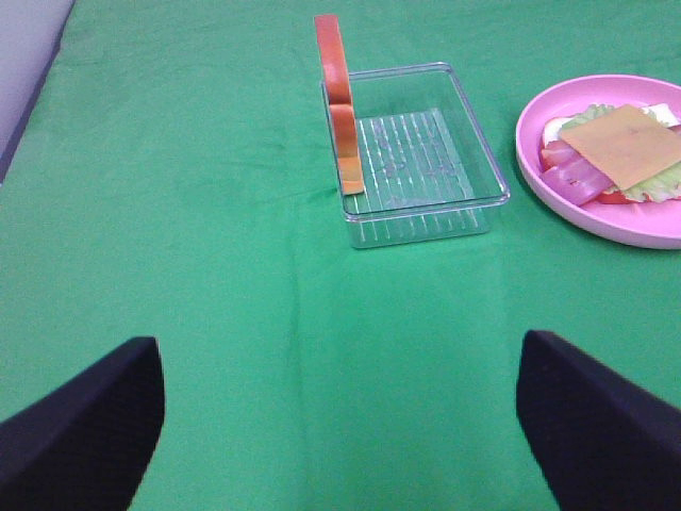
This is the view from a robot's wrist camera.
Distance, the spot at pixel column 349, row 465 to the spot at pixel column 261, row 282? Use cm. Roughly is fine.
about 16 cm
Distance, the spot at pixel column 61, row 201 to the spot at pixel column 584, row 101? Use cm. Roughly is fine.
about 52 cm
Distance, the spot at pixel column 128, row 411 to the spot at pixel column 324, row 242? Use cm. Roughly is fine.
about 35 cm
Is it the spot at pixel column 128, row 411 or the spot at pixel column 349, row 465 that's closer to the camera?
the spot at pixel column 128, row 411
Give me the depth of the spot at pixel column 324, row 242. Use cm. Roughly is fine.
about 45 cm
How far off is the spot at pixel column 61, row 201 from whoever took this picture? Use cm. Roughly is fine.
about 50 cm
